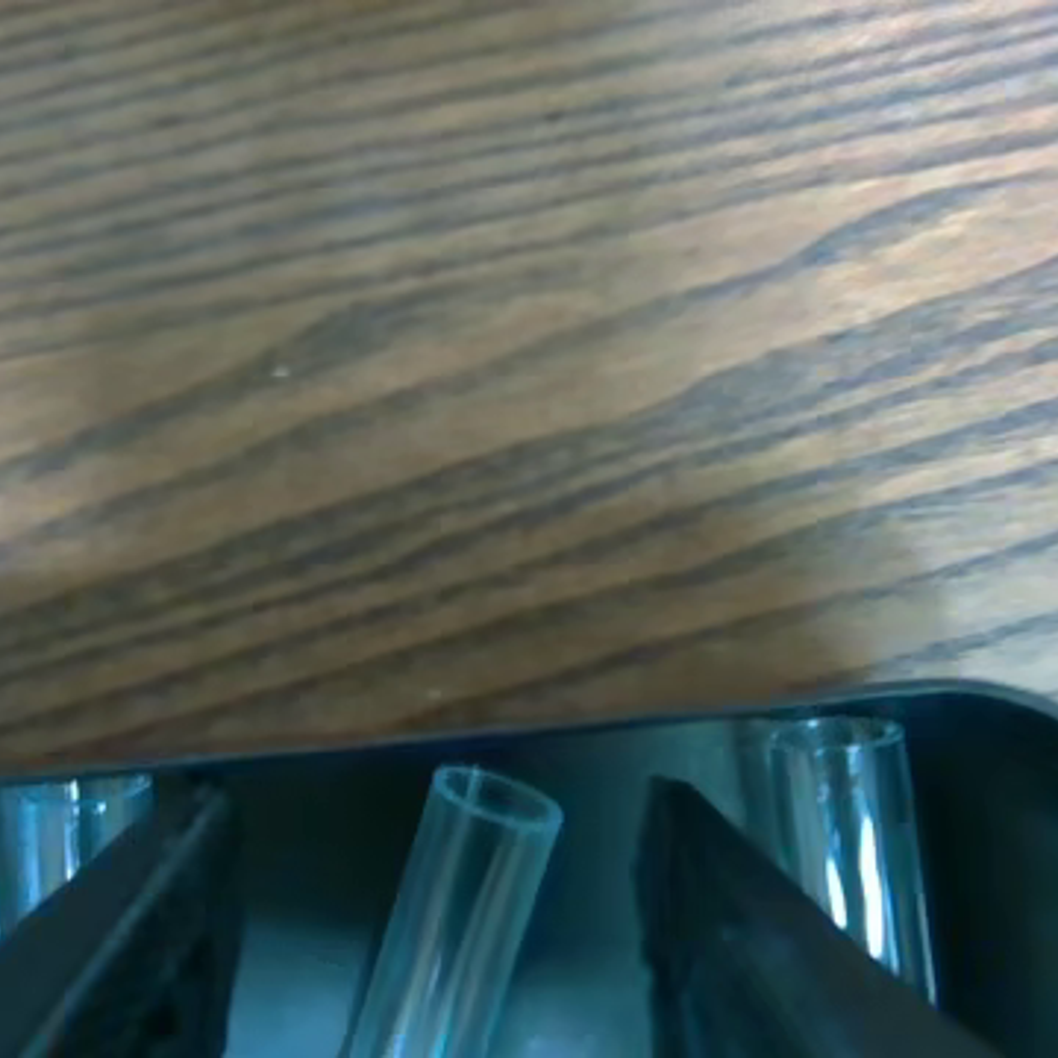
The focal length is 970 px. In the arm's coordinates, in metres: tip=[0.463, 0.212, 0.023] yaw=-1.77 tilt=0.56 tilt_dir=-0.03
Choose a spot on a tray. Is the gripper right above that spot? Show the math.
Tray: at (1044, 771)
Spot straight below the gripper: (464, 775)
Error right in the picture: about 0.064 m
Error up in the picture: about 0.008 m
Picture right, in the arm's axes = (cos(yaw), sin(yaw)) = (cos(-1.77), sin(-1.77)) = (-0.198, -0.980)
Picture up, in the arm's axes = (-sin(yaw), cos(yaw)) = (0.980, -0.198)
Move = error right * picture right + error up * picture up = 0.064 * (-0.198, -0.980) + 0.008 * (0.980, -0.198) = (-0.005, -0.064) m
Target = tip + move = (0.463, 0.212) + (-0.005, -0.064) = (0.458, 0.148) m
Length of the move = sqrt((-0.005)^2 + (-0.064)^2) = 0.064 m
Lined up (within 0.02 m)? 0.064 >= 0.02, so no
